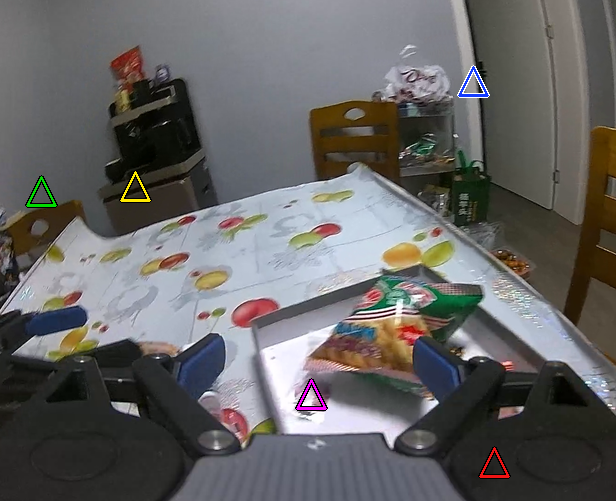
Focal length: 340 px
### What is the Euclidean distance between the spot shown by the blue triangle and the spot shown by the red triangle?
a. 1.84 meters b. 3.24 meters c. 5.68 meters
a

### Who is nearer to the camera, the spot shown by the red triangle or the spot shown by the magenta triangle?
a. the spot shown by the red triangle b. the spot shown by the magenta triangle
a

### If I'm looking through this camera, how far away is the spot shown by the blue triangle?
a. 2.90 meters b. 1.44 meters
b

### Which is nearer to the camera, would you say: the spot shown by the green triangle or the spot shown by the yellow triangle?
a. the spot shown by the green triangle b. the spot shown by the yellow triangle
b

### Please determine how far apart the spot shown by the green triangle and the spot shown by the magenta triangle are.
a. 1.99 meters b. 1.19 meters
a

